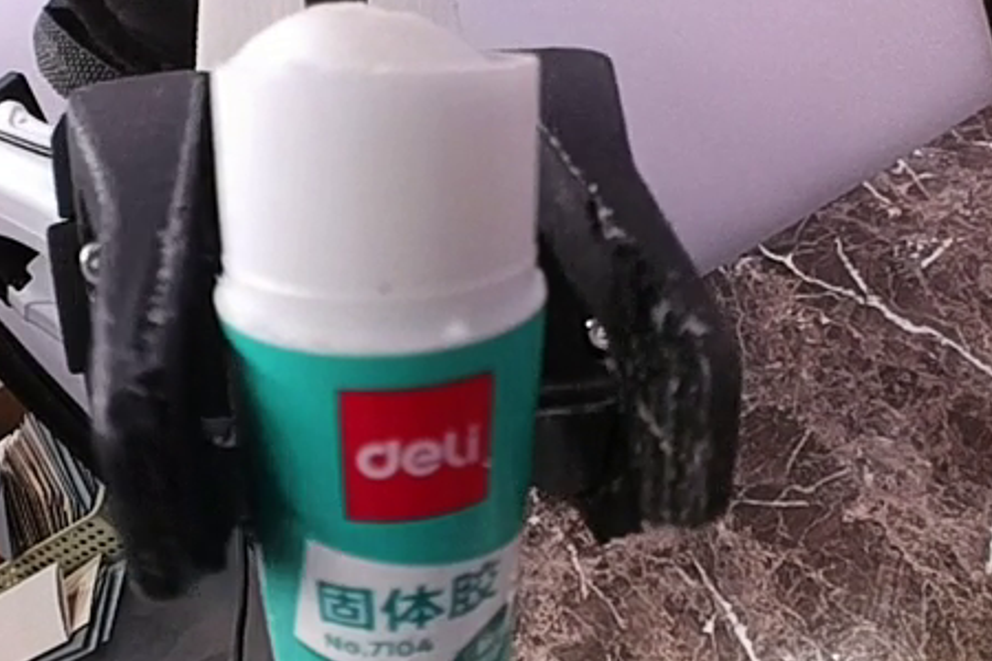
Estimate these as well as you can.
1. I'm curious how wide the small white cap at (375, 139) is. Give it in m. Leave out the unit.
0.020
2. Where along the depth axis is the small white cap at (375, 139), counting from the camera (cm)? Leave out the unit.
4.1
